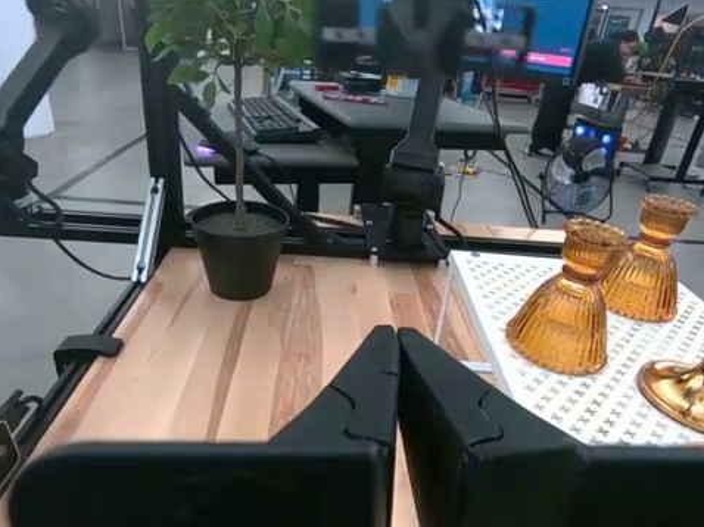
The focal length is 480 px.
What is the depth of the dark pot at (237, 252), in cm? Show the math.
Physical size ≈ 9.6 cm
Edge pixels: (201, 250), (280, 250)
Size in pixels = 280 − 201 = 79 px
Depth = focal length × physical size / size in pixels = 480 × 9.6 / 79 = 58.3 cm
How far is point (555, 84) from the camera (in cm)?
93.0
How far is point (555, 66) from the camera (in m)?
0.919
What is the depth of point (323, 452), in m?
0.035
